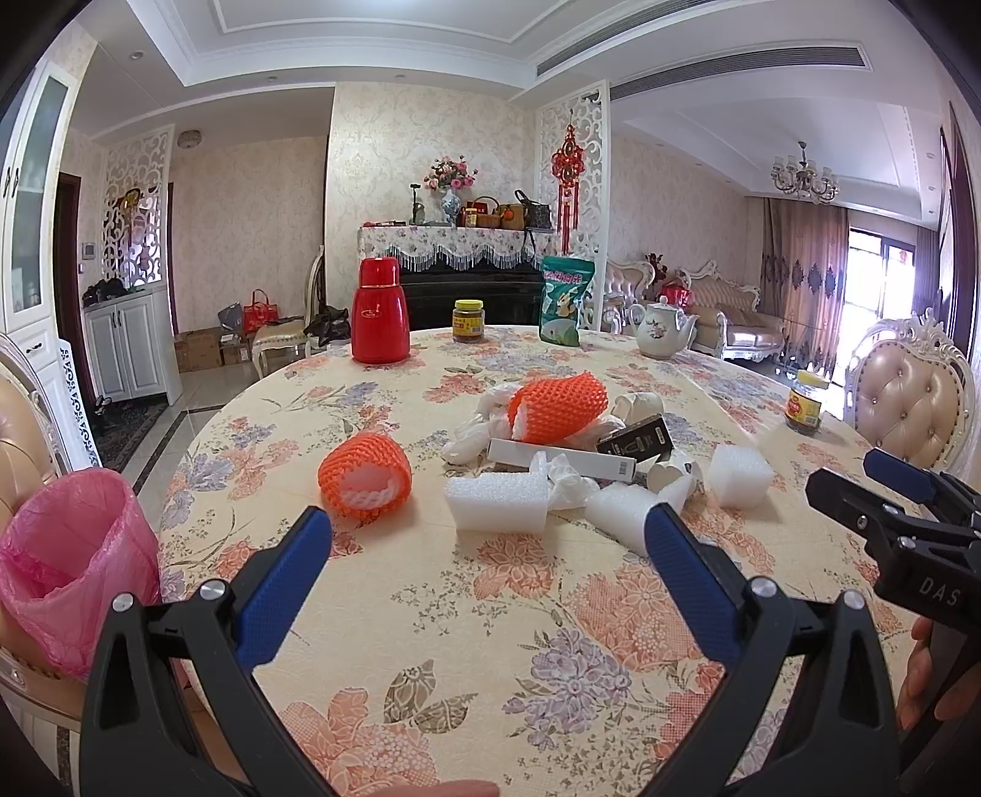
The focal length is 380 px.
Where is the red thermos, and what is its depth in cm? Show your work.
Location: (379, 309)
Edges: (351, 312), (407, 310)
Size in pixels = √((407 - 351)² + (312 - 310)²) = 56 px
Physical size ≈ 12.5 cm
Distance = focal length · physical size / size in pixels = 380 · 12.5 / 56 = 84.8 cm
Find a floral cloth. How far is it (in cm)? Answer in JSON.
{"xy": [490, 643], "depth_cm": 21.9}
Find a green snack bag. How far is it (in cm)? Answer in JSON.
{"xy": [564, 301], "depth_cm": 98.5}
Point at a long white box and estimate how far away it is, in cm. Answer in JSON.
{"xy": [561, 458], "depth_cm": 39.0}
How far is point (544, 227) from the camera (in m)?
2.812
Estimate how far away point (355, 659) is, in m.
0.195
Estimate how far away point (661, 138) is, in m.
3.061
